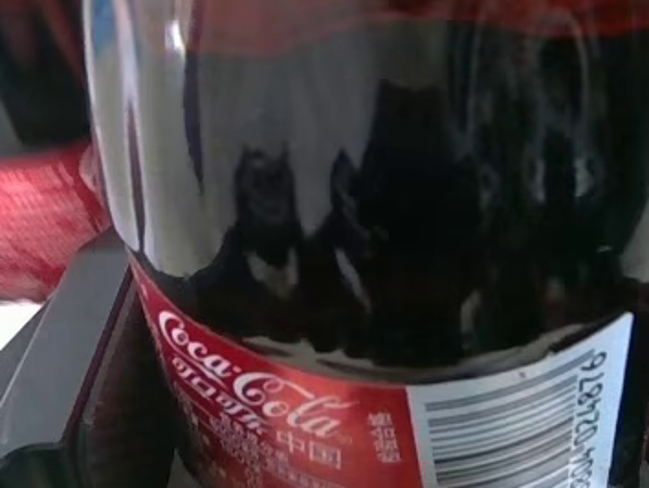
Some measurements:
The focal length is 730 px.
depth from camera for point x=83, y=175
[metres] 0.099
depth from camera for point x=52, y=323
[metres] 0.068
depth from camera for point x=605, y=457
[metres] 0.066
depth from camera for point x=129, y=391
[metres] 0.068
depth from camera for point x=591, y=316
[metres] 0.056
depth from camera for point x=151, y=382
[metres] 0.073
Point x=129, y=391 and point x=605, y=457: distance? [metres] 0.043
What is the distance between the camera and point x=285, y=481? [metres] 0.063
